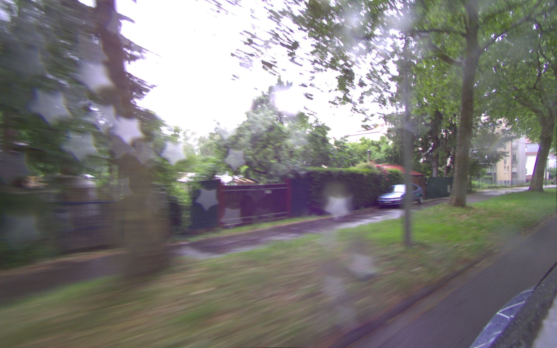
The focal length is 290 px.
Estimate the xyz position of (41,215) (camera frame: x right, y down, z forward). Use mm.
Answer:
(-6098, 1118, 7521)

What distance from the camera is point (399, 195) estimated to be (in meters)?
17.4

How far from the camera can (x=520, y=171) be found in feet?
188

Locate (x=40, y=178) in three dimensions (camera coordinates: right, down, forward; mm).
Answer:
(-5877, 194, 7228)

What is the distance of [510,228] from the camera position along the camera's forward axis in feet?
23.2

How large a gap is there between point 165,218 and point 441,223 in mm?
8342

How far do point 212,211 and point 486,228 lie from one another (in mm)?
8861

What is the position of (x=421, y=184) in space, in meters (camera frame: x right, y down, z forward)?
(11.82, 1.11, 23.26)

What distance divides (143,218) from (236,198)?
3861mm

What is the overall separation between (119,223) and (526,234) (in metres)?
11.3

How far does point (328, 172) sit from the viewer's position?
15807mm

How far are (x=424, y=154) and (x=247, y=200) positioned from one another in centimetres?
2614

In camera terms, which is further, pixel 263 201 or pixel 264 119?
pixel 264 119

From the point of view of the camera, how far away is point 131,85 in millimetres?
3626

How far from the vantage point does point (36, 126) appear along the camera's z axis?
17.5 ft

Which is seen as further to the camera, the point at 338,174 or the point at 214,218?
the point at 338,174

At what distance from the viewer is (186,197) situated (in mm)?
10203

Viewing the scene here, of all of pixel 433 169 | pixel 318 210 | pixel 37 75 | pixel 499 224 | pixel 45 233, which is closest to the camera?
pixel 37 75

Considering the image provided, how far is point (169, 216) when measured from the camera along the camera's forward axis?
997 centimetres

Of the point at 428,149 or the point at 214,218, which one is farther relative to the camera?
the point at 428,149

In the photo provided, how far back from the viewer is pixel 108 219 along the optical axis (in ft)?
29.5

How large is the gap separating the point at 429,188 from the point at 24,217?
2558cm

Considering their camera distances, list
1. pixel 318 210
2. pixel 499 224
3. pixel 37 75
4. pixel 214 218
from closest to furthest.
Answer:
1. pixel 37 75
2. pixel 499 224
3. pixel 214 218
4. pixel 318 210
